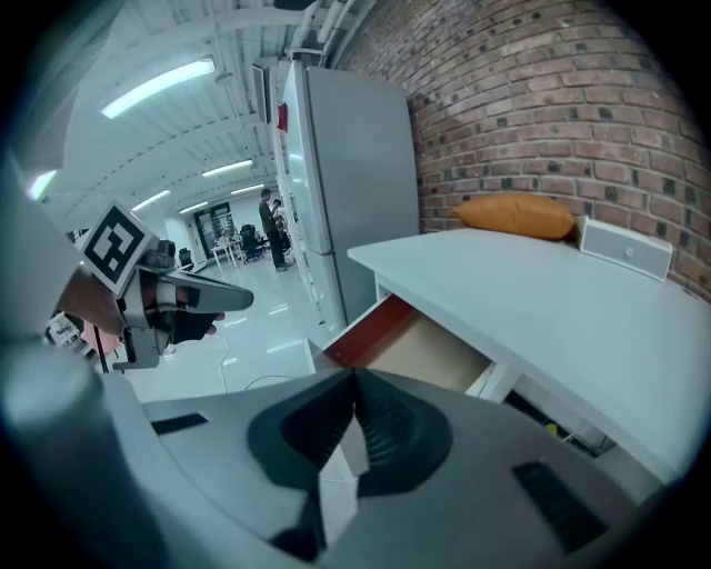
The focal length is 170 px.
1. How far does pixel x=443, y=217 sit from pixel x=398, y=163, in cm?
34
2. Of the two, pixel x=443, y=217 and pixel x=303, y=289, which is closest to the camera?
pixel x=443, y=217
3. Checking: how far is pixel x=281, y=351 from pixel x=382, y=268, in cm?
127
